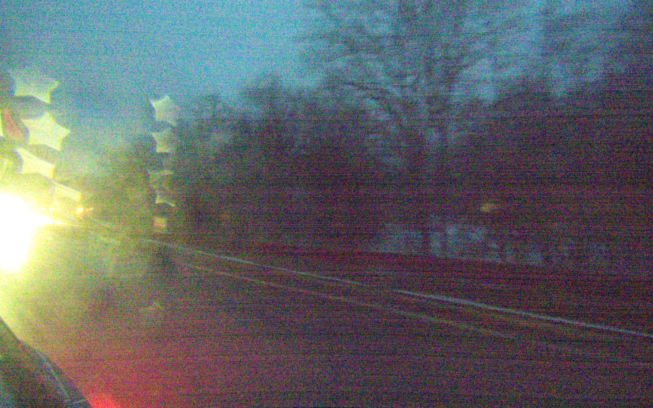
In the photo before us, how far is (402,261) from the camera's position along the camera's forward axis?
24.8 metres

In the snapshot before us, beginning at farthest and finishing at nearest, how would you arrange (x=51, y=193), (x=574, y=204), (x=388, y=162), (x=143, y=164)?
(x=143, y=164) → (x=51, y=193) → (x=388, y=162) → (x=574, y=204)

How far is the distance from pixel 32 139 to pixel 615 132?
10119 cm

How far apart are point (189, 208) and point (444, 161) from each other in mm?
42803

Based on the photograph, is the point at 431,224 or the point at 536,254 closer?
the point at 536,254

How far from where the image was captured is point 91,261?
10.0 meters

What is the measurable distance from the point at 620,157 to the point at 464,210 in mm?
14444

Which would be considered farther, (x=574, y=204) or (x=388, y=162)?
(x=388, y=162)

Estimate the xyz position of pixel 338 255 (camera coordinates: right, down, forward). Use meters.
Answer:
(1.62, 4.82, 31.90)

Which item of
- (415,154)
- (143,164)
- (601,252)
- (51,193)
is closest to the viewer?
(601,252)

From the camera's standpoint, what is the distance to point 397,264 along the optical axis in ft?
73.8

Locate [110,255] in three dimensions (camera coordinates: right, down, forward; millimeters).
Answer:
(-6977, 1701, 11242)

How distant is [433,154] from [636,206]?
18.1m

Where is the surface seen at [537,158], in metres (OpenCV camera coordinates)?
(14.05, -2.82, 22.05)

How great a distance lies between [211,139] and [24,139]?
5758 centimetres

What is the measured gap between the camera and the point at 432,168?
3096 centimetres

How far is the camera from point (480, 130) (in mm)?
30312

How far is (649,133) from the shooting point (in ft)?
95.7

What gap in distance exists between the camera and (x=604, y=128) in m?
28.7

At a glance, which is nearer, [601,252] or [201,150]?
[601,252]

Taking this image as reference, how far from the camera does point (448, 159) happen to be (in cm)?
3091

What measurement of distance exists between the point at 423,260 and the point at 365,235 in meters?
5.22

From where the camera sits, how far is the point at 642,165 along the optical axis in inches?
1070
